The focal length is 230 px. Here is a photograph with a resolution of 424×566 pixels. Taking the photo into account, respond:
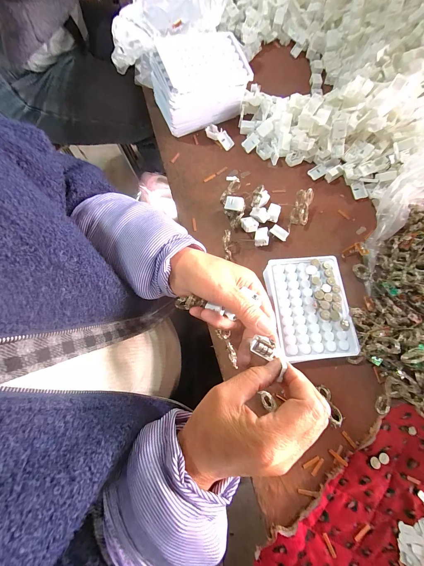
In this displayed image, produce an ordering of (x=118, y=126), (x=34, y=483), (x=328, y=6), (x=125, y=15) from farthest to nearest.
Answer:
1. (x=118, y=126)
2. (x=328, y=6)
3. (x=125, y=15)
4. (x=34, y=483)

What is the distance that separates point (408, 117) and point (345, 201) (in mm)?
160

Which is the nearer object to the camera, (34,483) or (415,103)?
(34,483)

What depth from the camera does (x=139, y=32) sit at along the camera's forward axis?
0.37m

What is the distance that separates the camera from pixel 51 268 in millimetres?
192

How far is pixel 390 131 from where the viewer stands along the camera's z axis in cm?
37.2

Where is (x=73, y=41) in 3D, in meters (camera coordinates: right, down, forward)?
(-0.377, -0.659, 0.629)

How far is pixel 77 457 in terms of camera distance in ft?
0.57

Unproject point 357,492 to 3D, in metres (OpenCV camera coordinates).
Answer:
(0.167, 0.239, 0.263)

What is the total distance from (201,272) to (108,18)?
2.875ft

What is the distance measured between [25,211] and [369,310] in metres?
0.40

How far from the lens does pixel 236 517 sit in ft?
1.89

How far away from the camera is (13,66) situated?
0.55m

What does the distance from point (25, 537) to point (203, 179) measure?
0.42m

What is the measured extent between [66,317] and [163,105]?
371 mm

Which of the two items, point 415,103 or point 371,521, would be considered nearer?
point 371,521

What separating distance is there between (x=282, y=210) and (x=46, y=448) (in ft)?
1.27

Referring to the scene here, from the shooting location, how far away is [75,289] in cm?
21.1

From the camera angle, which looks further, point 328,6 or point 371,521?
point 328,6

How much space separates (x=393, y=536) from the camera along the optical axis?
0.25m

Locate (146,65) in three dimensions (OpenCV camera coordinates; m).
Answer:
(-0.110, -0.367, 0.389)

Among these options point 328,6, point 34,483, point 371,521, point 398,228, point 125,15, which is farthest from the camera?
point 328,6

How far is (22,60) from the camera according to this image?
54.7 cm
